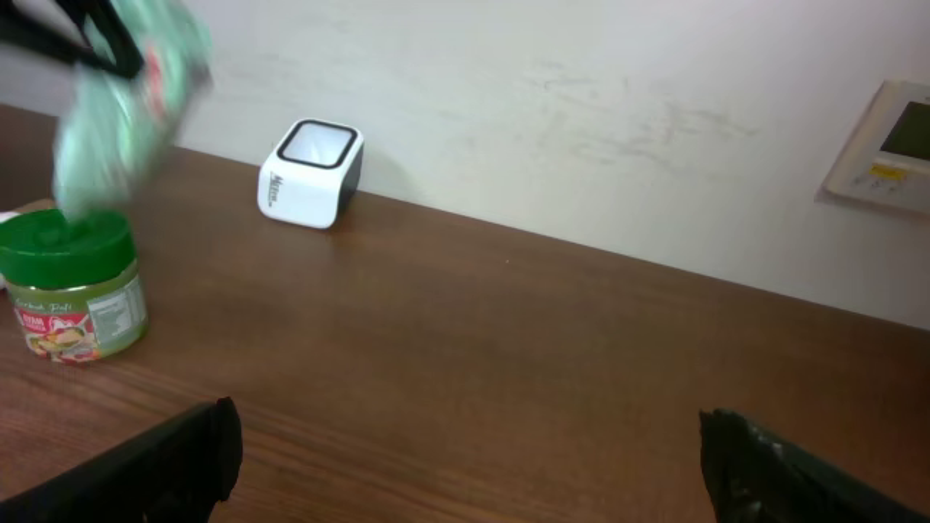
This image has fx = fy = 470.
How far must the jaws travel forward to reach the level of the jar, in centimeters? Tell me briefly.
17.4 centimetres in the pointing direction.
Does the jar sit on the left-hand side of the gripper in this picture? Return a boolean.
true
